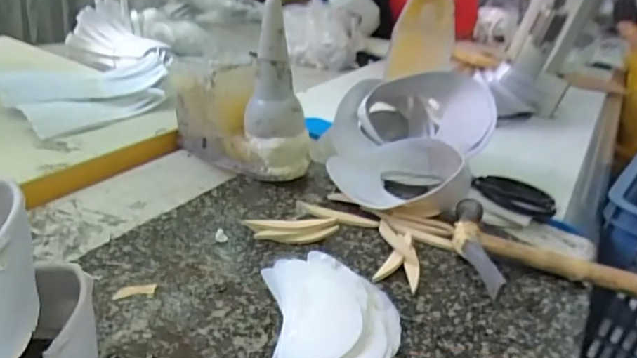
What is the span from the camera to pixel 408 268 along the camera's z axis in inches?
18.73

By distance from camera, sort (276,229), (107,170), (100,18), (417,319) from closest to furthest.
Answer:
(417,319)
(276,229)
(107,170)
(100,18)

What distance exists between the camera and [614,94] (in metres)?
1.376

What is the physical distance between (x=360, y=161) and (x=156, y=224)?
26.4 centimetres

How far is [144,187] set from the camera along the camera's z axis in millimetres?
576

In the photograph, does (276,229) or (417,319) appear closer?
(417,319)

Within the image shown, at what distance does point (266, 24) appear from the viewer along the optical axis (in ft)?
1.754

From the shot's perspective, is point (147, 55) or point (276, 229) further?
point (147, 55)

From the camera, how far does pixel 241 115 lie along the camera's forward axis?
621 mm

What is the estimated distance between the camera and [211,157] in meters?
0.631

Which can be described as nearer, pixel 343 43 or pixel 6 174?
pixel 6 174

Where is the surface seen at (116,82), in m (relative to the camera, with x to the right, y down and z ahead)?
(-0.298, -0.142, 0.743)

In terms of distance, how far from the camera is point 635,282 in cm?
49.6

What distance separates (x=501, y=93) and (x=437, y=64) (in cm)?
16.1

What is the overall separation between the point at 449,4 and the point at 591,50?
3.429 feet

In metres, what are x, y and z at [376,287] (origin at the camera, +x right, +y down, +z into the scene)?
(0.051, 0.095, 0.448)

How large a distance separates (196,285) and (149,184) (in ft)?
0.683

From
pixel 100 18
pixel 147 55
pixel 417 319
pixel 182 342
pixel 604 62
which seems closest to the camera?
pixel 182 342

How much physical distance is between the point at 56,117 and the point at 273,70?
11.84 inches

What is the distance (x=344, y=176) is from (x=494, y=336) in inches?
9.54

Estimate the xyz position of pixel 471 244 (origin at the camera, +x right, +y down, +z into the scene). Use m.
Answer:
(0.150, 0.064, 0.501)

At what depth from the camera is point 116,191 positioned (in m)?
0.559

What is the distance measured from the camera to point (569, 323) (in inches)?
17.71
